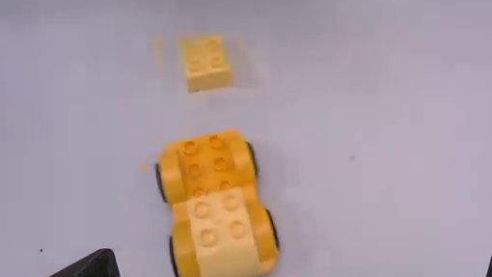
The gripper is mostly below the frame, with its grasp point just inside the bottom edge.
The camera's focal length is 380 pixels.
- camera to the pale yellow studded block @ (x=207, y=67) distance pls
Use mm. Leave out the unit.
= 276
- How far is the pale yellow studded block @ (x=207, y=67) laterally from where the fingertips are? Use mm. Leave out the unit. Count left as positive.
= 70
